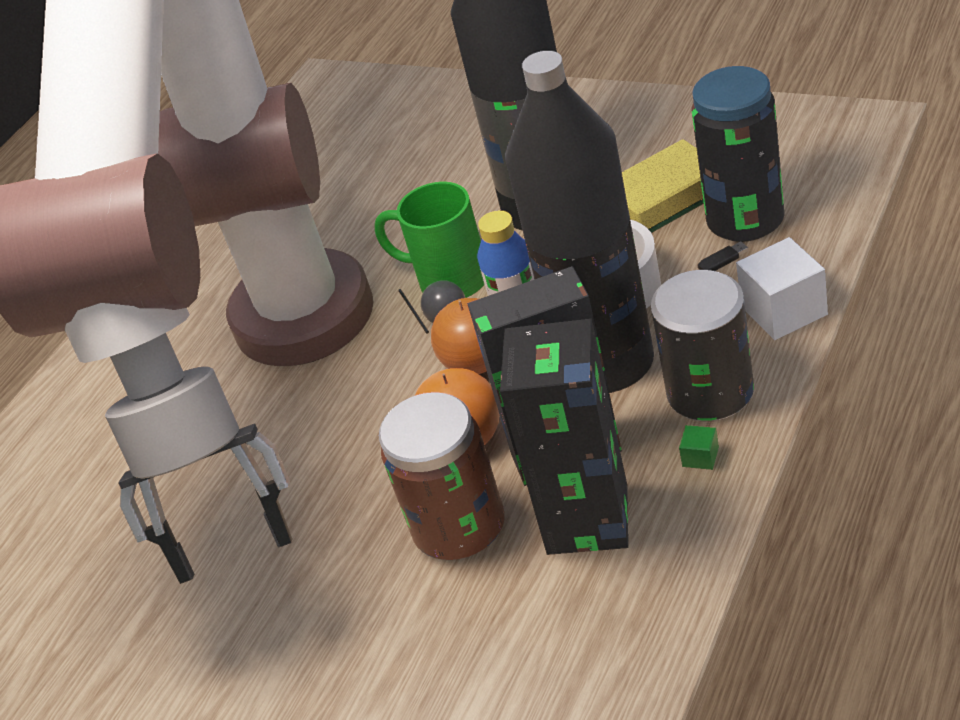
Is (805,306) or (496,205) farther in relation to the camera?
(496,205)

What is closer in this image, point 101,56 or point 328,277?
point 101,56

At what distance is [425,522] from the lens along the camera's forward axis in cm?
111.7

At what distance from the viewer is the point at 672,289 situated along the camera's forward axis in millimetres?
1163

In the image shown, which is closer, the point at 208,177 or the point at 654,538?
the point at 654,538

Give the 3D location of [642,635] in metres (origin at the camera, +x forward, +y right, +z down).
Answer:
(1.062, 0.120, 0.204)

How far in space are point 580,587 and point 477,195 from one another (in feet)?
1.74

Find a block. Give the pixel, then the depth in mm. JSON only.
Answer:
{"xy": [699, 447], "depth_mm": 1148}

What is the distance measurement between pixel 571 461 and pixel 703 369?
0.16m

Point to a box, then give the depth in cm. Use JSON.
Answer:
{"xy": [565, 435], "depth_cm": 103.7}

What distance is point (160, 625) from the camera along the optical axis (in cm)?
116.7

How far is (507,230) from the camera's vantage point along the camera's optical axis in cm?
126.2

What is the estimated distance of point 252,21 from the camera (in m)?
3.21

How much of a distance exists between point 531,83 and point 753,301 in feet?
1.03

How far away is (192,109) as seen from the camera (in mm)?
1213

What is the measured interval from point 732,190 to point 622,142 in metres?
0.23

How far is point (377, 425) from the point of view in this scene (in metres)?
1.28

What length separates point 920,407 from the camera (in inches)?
78.32

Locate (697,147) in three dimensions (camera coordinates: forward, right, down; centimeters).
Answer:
(131.0, 19.8, -19.4)
